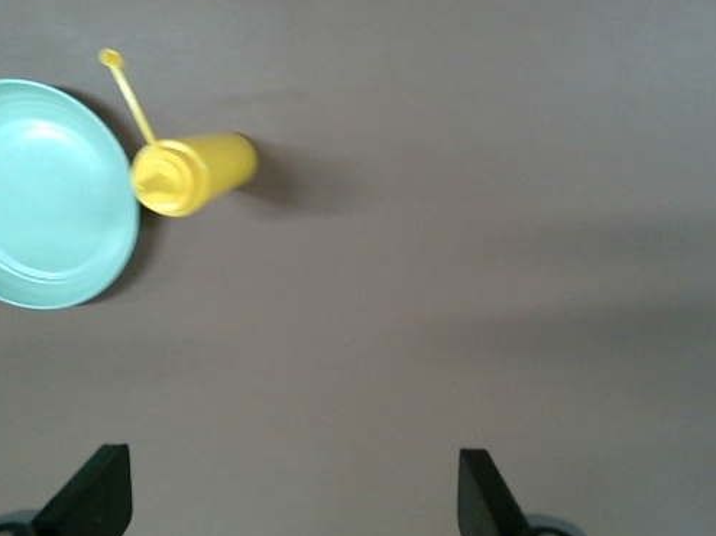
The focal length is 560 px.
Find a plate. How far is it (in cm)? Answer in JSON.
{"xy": [29, 207], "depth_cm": 50.0}
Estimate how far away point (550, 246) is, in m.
0.470
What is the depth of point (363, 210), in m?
0.477
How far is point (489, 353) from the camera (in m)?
0.498
